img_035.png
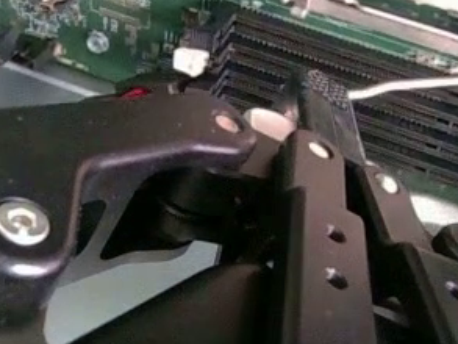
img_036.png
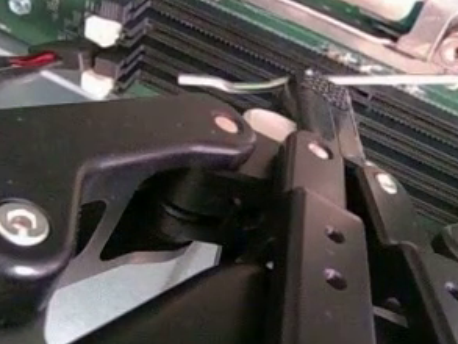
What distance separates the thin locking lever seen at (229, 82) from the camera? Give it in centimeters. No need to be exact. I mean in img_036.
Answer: 19 cm.
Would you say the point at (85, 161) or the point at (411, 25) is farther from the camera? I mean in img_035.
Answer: The point at (411, 25).
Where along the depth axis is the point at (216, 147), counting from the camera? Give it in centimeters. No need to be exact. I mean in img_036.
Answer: 11 cm.
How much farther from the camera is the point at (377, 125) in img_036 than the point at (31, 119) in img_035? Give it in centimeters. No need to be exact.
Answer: 9 cm.
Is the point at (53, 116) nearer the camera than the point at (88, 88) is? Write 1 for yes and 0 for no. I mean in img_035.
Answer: 1
